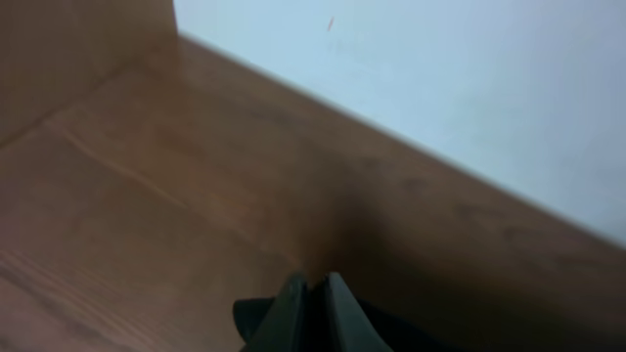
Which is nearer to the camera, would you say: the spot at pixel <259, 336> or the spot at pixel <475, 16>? spot at pixel <259, 336>
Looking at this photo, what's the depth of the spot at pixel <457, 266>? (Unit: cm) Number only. 51.7
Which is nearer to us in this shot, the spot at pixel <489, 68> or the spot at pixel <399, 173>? spot at pixel <489, 68>
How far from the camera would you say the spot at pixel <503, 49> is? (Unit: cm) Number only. 45.4
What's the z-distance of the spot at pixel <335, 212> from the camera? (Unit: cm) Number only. 52.9
